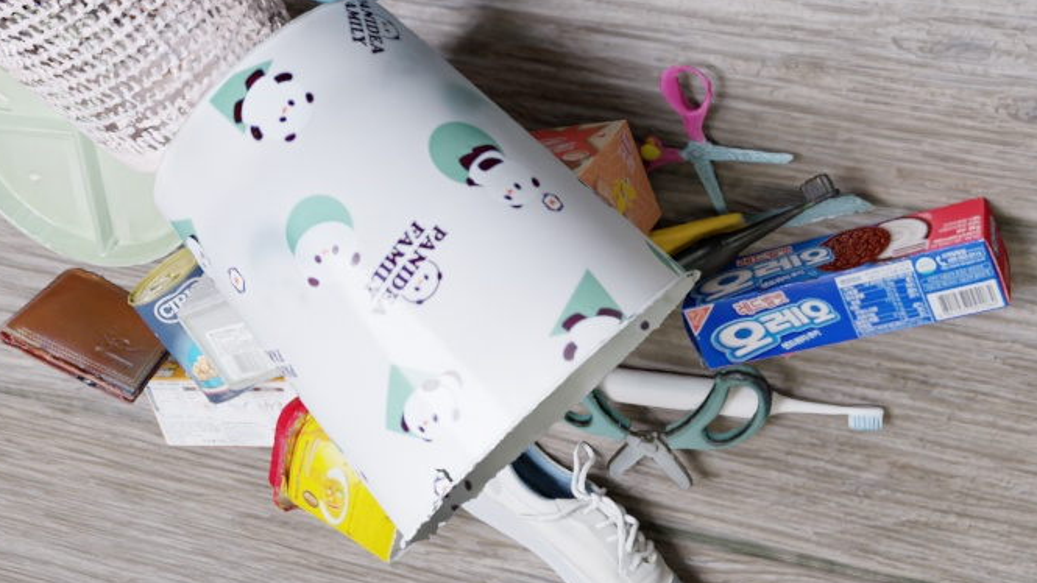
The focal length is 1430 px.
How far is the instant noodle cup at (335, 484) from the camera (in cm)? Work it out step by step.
Edge pixels: (278, 417), (390, 560)
Real span: about 14.3 cm
Span in the image = sqrt((390 - 278)^2 + (560 - 417)^2) = 182 px
Depth = focal length * real span / span in the image = 1430 * 14.3 / 182 = 112.4 cm
